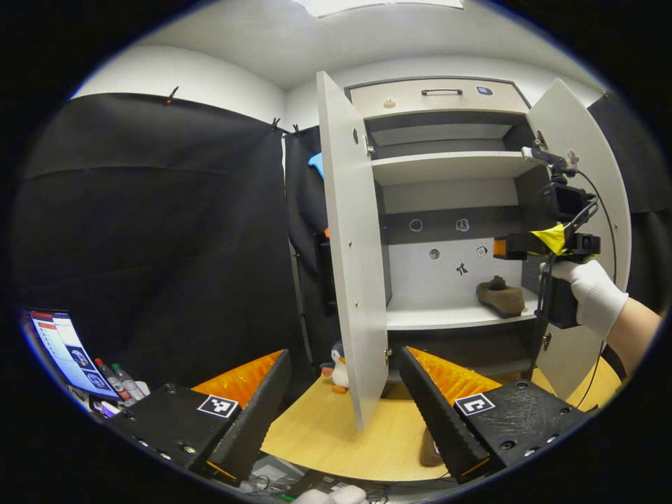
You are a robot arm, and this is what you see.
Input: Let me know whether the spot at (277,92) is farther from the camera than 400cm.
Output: No.
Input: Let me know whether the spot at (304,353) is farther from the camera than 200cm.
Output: No.
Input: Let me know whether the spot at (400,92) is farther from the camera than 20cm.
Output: Yes.
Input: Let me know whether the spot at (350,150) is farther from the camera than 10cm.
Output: Yes.
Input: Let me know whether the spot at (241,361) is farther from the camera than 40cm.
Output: Yes.
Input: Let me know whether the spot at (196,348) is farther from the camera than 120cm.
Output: No.
